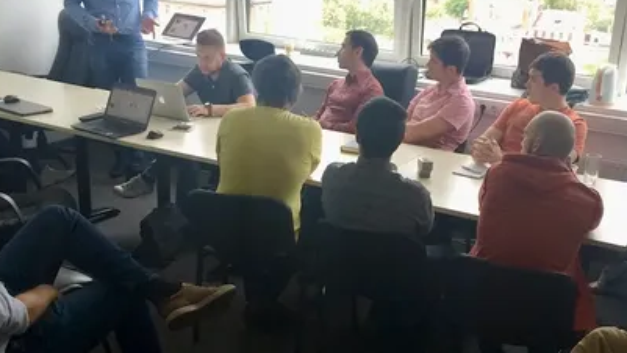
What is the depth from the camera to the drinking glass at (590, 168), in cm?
287.1
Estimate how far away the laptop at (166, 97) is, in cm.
369.5
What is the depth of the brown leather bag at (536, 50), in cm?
418.4
